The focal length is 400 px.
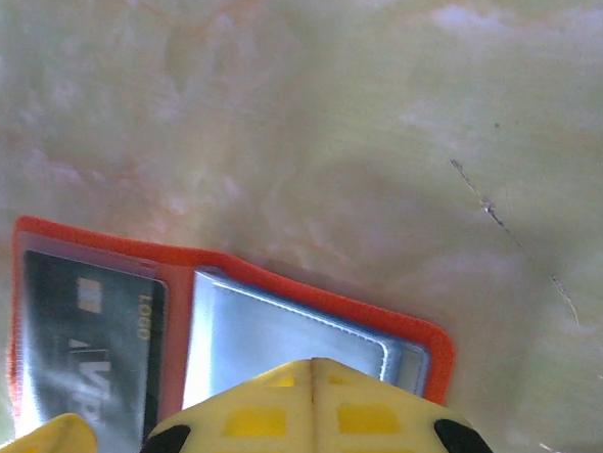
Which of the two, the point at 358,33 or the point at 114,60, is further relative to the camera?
the point at 114,60

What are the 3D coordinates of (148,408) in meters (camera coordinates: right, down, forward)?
(-0.049, 0.058, 0.127)

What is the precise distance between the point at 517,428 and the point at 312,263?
6.3 cm

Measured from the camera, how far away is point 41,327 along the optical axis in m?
0.135

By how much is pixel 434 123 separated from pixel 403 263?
1.34 inches

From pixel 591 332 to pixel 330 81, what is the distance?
0.266 feet

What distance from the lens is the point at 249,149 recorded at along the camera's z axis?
11.6cm

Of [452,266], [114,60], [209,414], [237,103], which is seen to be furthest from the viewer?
[114,60]

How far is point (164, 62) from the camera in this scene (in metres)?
0.127

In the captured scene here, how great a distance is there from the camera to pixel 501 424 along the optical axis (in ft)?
0.302

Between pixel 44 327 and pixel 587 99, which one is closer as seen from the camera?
pixel 587 99

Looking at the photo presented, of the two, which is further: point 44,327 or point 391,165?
point 44,327

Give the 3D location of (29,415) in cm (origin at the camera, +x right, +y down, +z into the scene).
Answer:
(-9.9, 6.9, 14.4)

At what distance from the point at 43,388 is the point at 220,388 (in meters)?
0.074

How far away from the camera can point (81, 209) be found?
0.522ft

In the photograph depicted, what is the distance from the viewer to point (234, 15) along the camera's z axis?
11.2 cm

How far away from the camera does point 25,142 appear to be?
173mm

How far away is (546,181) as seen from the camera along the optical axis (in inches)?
3.19

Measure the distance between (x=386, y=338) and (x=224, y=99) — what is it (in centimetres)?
8.1

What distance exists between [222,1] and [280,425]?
0.111 m

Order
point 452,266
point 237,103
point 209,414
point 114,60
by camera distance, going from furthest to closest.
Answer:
point 114,60, point 237,103, point 452,266, point 209,414

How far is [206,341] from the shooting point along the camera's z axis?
11.6cm

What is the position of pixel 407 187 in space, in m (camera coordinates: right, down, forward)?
(0.025, -0.009, 0.095)
